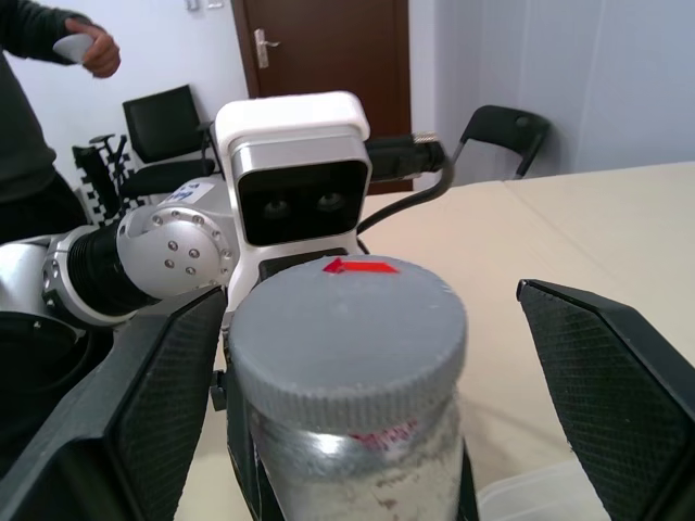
Could you estimate how far the lid is from the camera?
A: 4 cm
B: 2 cm
C: 7 cm
Answer:
C
What's the minimum gripper opening that fits around the lid?
A: 4 cm
B: 8 cm
C: 13 cm
D: 2 cm
Answer:
A
